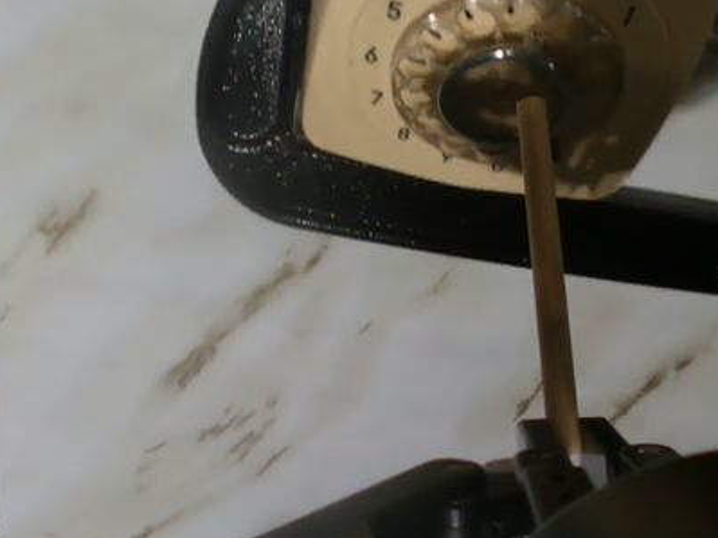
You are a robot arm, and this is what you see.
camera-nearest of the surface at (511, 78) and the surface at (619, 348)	the surface at (511, 78)
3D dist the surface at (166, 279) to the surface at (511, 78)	8.6 inches
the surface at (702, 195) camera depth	14.9 inches
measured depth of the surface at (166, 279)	16.2 inches
